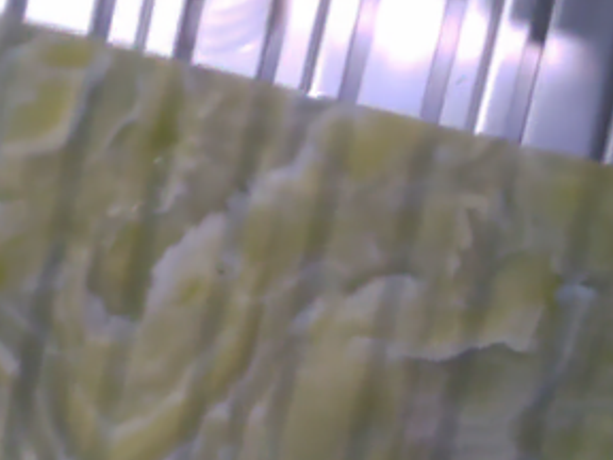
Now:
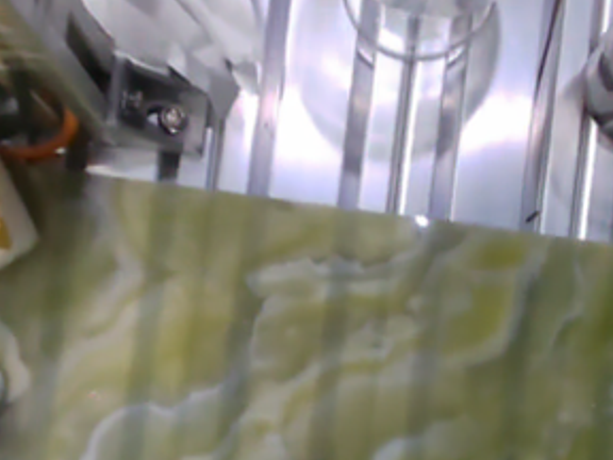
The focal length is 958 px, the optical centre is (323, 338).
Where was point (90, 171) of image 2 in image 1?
out of view
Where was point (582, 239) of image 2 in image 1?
[146, 50]
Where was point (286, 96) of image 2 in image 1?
out of view
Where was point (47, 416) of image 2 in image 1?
out of view
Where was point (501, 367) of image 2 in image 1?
[59, 159]
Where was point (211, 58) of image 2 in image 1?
out of view
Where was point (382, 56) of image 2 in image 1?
out of view
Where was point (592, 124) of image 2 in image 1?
out of view
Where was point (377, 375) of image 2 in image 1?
out of view
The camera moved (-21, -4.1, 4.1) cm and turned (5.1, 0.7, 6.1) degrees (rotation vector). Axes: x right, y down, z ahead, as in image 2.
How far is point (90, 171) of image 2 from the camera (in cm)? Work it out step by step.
Match in image 1: out of view, so can't triangulate
Estimated depth: about 40.9 cm
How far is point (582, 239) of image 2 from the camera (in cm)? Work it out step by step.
Match in image 1: (146, 50)
Lens distortion: small
With the camera's turn undone = (146, 50) rotated by (-5.1, -0.7, -6.1) degrees = (113, 161)
Shift in x = 113 - 582 = -469 px
Pixels from centre = 113 - 323 = -210 px
Depth = (focal length * move right - pixels from centre * move ahead) / shift = (958 * (-21) - (-210) * 4.1) / (-469) = (-20118 - (-861)) / (-469) = -19257 / (-469) = 41.1 cm
